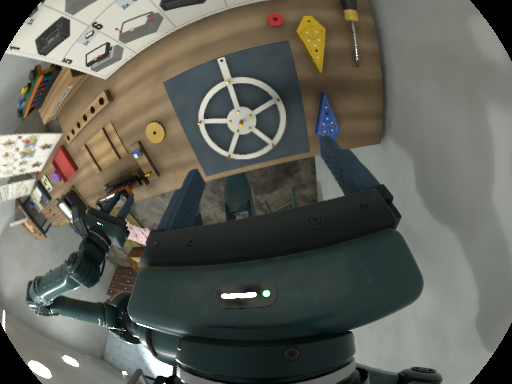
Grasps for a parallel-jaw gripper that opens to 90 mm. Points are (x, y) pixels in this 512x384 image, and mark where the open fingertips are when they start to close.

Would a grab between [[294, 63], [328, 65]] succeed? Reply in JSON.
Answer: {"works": false, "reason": "off_balance"}

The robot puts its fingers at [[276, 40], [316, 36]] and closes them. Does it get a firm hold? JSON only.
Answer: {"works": false, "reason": "finger_hits_object"}

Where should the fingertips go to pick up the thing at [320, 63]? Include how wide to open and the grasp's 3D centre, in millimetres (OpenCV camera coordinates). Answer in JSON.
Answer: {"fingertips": [[299, 49], [329, 37]], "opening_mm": 70, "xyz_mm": [110, -278, 226]}

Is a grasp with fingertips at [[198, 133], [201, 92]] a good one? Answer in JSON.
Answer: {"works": false, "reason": "off_balance"}

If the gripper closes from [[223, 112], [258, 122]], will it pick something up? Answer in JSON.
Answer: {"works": true}

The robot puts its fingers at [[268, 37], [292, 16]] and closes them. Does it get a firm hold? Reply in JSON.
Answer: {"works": false, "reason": "slips"}

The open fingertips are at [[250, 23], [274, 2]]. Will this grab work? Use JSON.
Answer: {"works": false, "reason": "misses"}

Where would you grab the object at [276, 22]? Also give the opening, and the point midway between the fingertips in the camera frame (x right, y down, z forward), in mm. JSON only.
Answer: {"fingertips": [[260, 17], [287, 25]], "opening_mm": 51, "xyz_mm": [33, -307, 202]}

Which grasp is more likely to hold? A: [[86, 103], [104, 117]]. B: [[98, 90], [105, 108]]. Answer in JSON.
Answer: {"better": "A", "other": "off_balance"}

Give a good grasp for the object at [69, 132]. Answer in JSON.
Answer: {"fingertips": [[81, 111], [89, 127]]}

